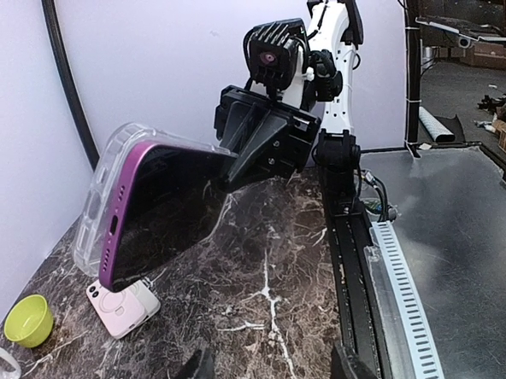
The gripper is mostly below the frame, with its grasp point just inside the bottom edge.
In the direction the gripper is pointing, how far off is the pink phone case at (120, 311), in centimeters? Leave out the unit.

25.4

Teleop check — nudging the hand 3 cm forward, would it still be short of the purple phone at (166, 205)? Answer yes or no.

yes

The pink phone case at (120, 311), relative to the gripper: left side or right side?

left

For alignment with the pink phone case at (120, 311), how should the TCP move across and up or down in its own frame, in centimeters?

left: 24.5, down: 24.5

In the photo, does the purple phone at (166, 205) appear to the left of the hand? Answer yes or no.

yes

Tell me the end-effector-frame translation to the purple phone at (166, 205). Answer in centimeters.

left: 5.1, up: 3.2, forward: 6.2

